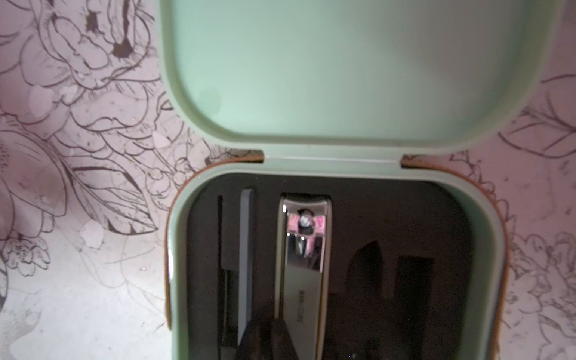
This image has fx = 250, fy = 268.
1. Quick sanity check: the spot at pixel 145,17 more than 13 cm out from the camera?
no
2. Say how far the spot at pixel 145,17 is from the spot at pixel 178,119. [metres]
0.038 m
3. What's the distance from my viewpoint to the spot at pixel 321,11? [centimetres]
7.7 cm
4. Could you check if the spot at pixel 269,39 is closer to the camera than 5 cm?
no
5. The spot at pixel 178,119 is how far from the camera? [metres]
0.099 m
